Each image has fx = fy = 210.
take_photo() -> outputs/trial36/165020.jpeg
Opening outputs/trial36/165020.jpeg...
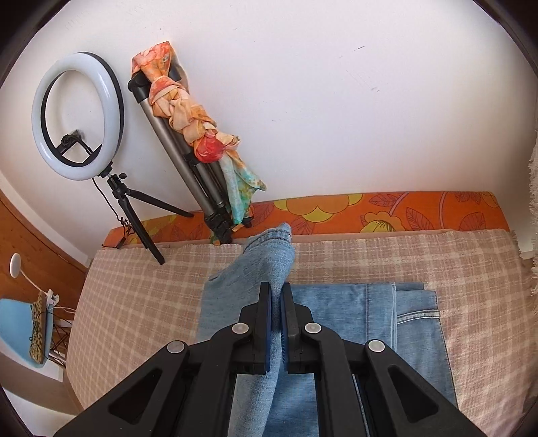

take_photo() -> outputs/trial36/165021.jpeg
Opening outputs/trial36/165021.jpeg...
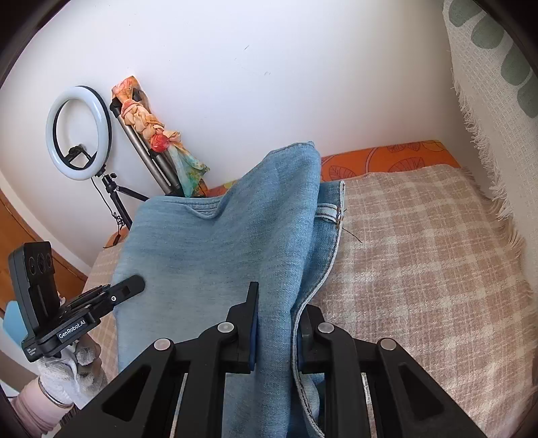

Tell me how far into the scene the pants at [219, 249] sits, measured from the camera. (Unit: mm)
158

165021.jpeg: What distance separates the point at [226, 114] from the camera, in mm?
316

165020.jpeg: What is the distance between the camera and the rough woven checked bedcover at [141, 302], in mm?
338

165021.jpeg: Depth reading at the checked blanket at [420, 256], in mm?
171

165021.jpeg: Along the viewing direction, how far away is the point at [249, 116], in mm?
316

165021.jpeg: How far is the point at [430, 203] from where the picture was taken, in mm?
198

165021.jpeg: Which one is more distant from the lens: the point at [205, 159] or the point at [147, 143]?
point at [205, 159]

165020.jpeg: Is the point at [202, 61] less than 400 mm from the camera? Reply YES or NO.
YES.

